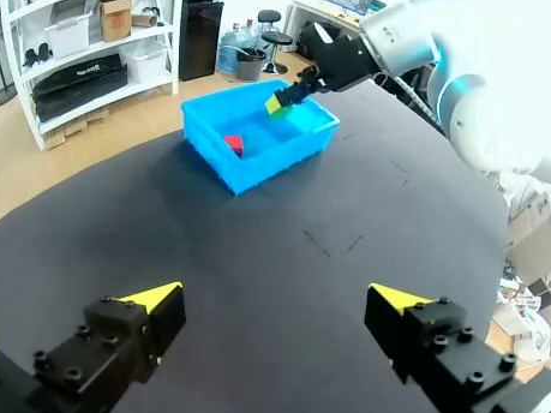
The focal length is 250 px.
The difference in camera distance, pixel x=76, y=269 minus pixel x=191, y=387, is four centimetres.
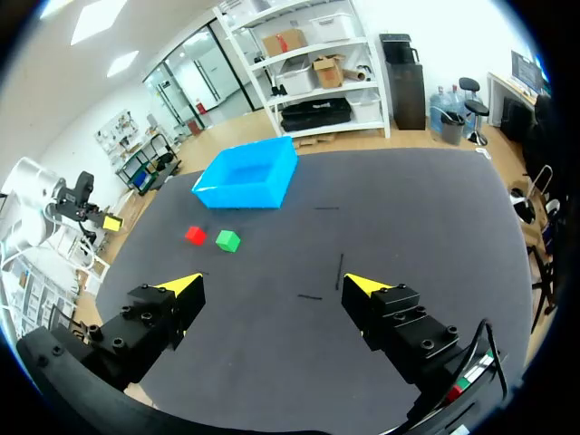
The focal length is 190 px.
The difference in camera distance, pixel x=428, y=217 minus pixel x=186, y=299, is sixteen centimetres.
